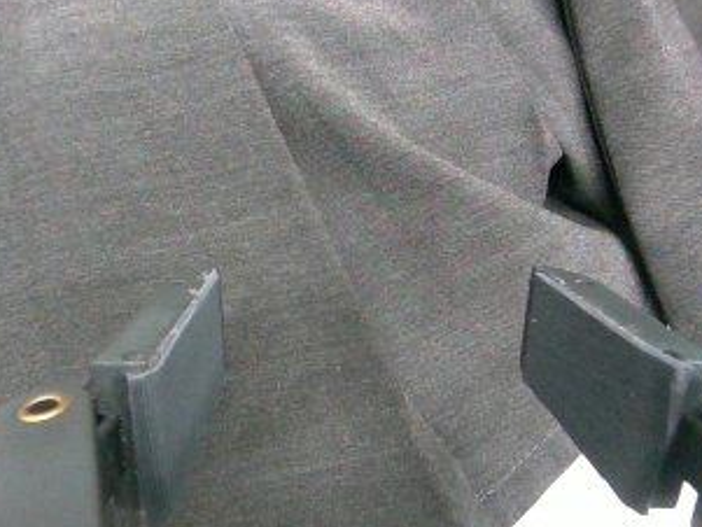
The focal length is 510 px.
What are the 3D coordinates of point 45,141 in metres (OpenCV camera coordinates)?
(-0.087, -0.035, 0.141)

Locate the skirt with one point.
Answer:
(306,162)

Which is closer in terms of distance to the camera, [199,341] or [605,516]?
[199,341]

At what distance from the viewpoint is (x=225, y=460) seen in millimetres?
134

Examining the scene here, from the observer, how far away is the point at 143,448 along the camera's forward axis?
6.6 centimetres

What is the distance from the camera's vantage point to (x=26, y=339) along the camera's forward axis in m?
0.12

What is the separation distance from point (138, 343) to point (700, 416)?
0.258ft

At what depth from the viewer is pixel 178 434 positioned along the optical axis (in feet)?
0.25

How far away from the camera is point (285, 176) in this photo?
0.15 meters

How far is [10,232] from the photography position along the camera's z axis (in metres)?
0.14

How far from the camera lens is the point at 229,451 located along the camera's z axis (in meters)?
0.14

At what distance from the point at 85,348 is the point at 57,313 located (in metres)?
0.02

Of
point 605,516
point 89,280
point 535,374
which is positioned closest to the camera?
point 535,374

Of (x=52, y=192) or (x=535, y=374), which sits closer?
(x=535, y=374)

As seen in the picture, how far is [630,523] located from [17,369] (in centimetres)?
19.7

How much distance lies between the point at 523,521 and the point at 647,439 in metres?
0.11

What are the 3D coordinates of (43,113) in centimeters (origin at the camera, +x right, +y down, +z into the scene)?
(-8.9, -4.3, 14.2)

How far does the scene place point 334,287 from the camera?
0.482 feet
